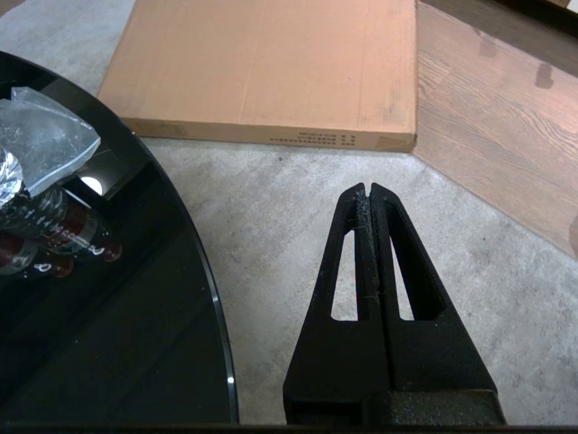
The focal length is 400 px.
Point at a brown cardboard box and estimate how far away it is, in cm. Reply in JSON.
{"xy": [272, 67], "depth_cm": 90.4}
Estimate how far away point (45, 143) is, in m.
0.381
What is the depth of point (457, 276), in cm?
77.9
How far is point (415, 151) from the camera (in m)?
0.901
